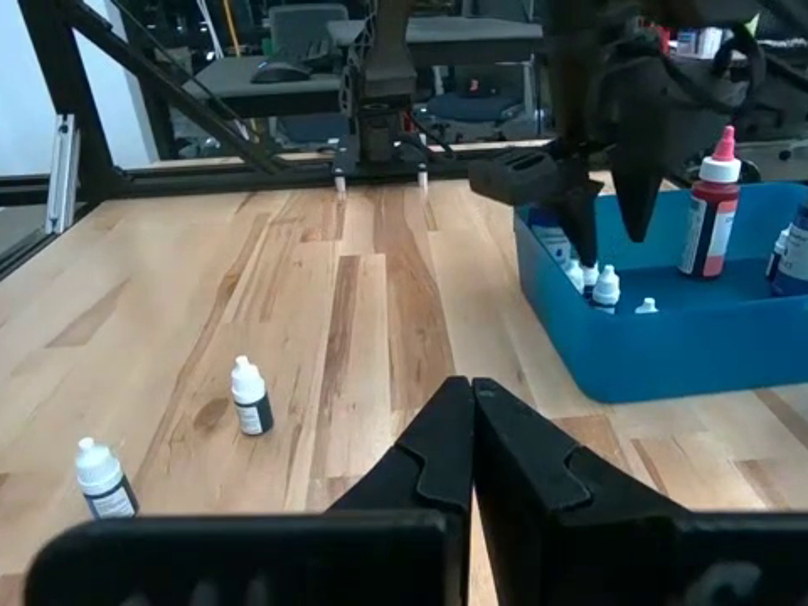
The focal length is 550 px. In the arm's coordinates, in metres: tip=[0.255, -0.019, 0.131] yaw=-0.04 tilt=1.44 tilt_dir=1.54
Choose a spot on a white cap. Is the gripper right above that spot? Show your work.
White cap: at (248, 381)
Where the gripper would land: below the picture
Gap right in the picture: about -0.113 m
Gap up in the picture: about 0.161 m
Picture right, in the arm's axes = (cos(yaw), sin(yaw)) = (cos(-0.04), sin(-0.04)) = (0.999, -0.040)
Picture up, in the arm's axes = (-sin(yaw), cos(yaw)) = (0.040, 0.999)
Move = gap right * picture right + gap up * picture up = -0.113 * (0.999, -0.040) + 0.161 * (0.040, 0.999) = (-0.106, 0.165) m
Goal = tip + move = (0.255, -0.019) + (-0.106, 0.165) = (0.149, 0.146) m
Distance to move = sqrt((-0.106)^2 + 0.165^2) = 0.196 m
Lined up (within 0.02 m)? 0.196 >= 0.02, so no
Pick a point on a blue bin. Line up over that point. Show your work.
Blue bin: at (729, 339)
Where the gripper would land: below the picture
Gap right in the picture: about 0.157 m
Gap up in the picture: about 0.173 m
Picture right, in the arm's axes = (cos(yaw), sin(yaw)) = (cos(-0.04), sin(-0.04)) = (0.999, -0.040)
Picture up, in the arm's axes = (-sin(yaw), cos(yaw)) = (0.040, 0.999)
Move = gap right * picture right + gap up * picture up = 0.157 * (0.999, -0.040) + 0.173 * (0.040, 0.999) = (0.164, 0.167) m
Goal = tip + move = (0.255, -0.019) + (0.164, 0.167) = (0.419, 0.148) m
Distance to move = sqrt(0.164^2 + 0.167^2) = 0.234 m
Lined up already (within 0.02 m)? 0.234 >= 0.02, so no
